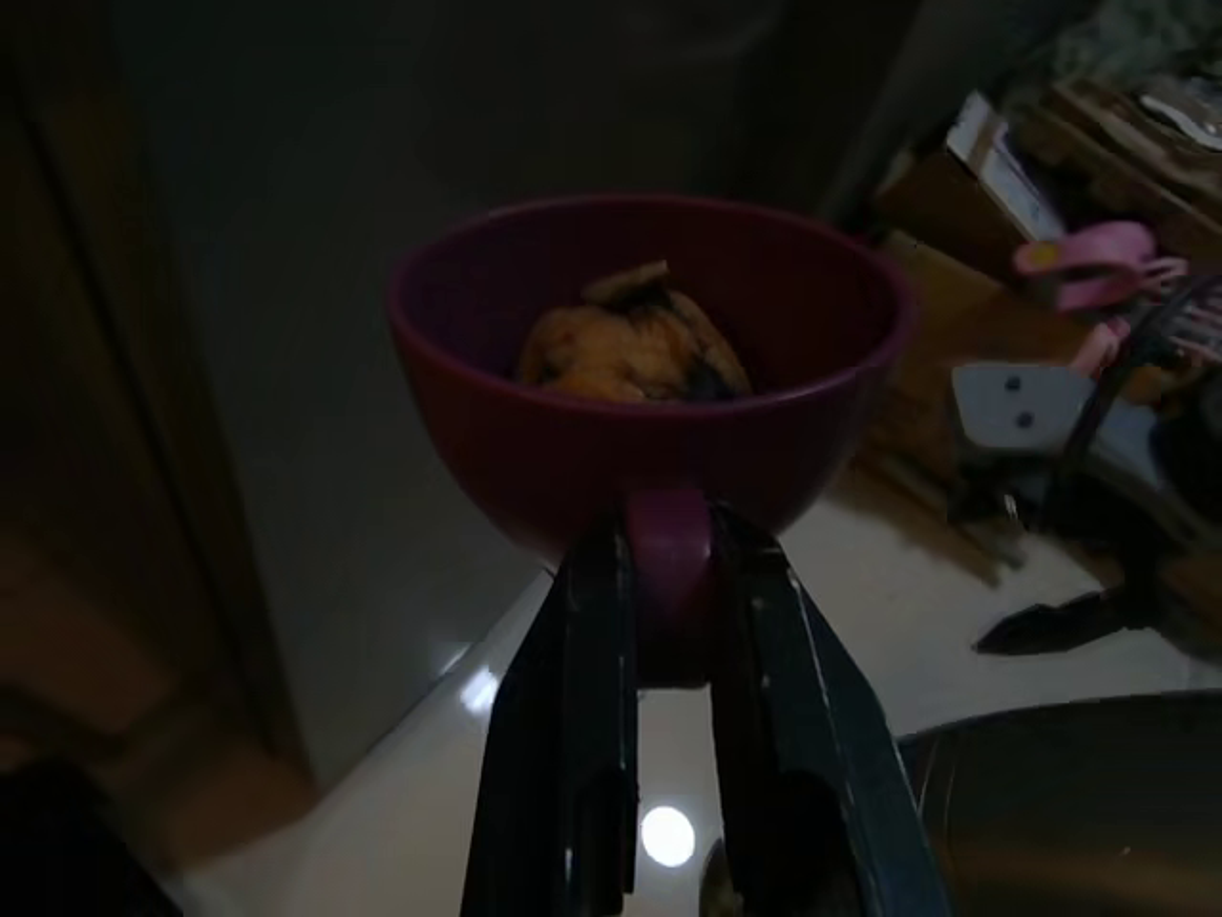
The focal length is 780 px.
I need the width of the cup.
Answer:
3.1 inches
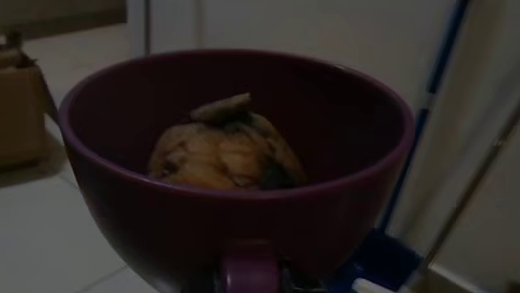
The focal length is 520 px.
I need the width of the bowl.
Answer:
3.3 inches
